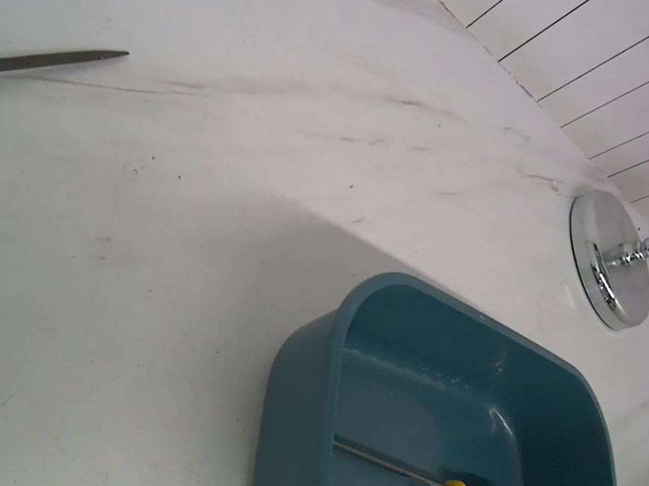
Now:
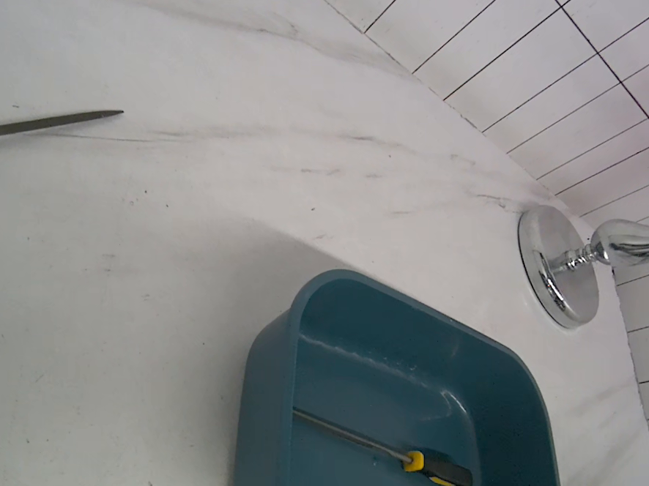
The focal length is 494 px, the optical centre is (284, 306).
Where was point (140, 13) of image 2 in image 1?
out of view
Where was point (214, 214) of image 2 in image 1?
[237, 190]
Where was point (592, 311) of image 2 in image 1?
[644, 312]
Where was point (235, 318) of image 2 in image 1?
[257, 320]
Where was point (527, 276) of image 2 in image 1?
[577, 270]
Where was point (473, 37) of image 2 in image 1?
out of view
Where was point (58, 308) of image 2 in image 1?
[35, 308]
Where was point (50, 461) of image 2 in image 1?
out of view
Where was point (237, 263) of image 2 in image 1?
[262, 251]
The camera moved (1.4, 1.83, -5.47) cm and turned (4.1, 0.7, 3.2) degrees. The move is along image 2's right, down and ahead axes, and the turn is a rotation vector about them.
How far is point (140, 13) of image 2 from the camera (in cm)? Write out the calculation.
Match in image 1: out of view, so can't triangulate
Depth ≈ 32.6 cm
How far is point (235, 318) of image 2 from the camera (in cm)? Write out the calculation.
Match in image 1: (257, 320)
Lens distortion: small
Without the rotation = (257, 320) rotated by (-4.1, -0.7, -3.2) degrees = (253, 357)
Disparity in y = 357 - 318 = 39 px
Pixels from centre = 357 - 306 = 51 px
Depth = (focal length · move down - pixels from centre · move ahead) / disparity = (494 · 1.83 - 51 · (-5.47)) / 39 = (904.02 - (-278.97)) / 39 = 1182.99 / 39 = 30.3 cm
